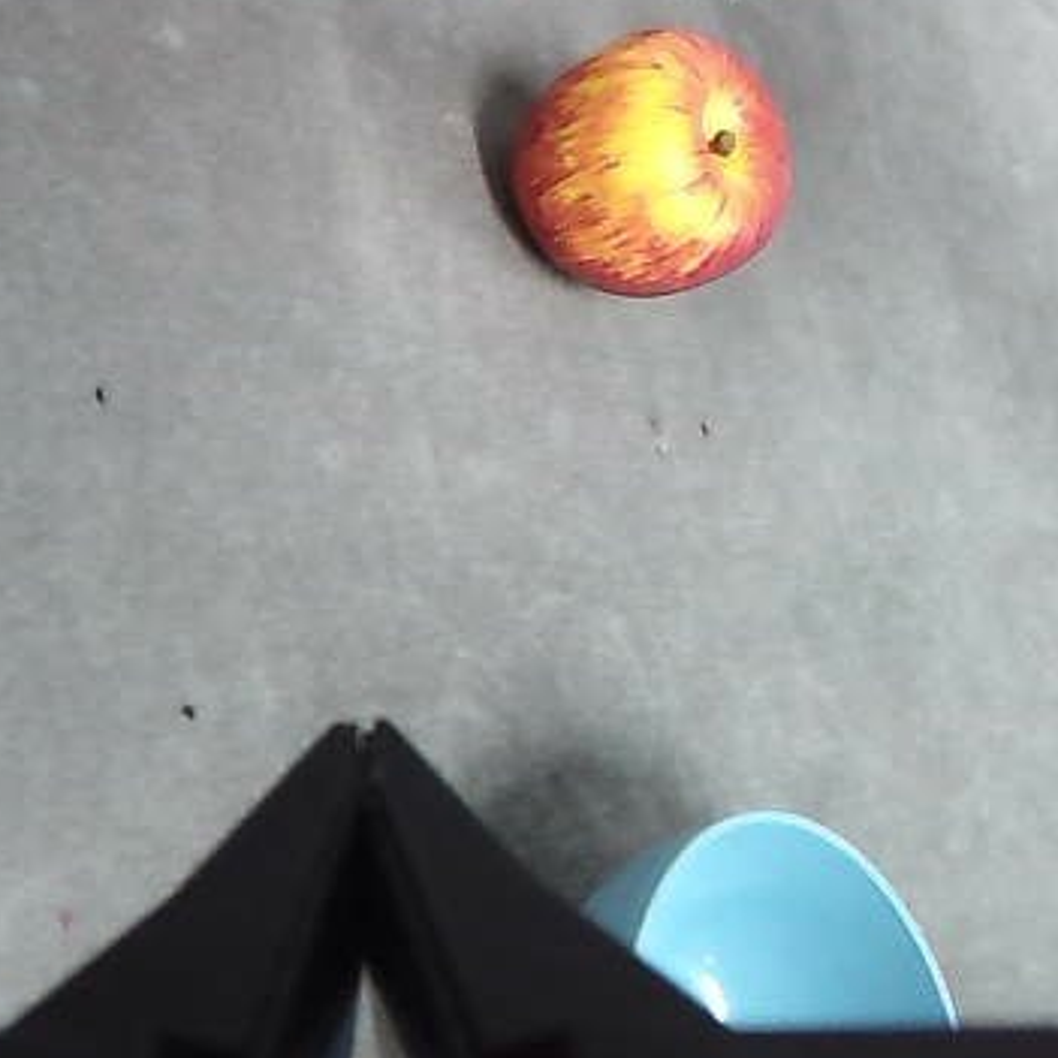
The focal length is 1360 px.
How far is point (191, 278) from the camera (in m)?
0.33
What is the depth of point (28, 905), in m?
0.26
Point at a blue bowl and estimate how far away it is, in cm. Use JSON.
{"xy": [755, 911], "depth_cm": 34.4}
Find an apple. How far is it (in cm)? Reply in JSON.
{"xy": [649, 158], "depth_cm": 38.2}
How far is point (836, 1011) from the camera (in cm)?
34.5
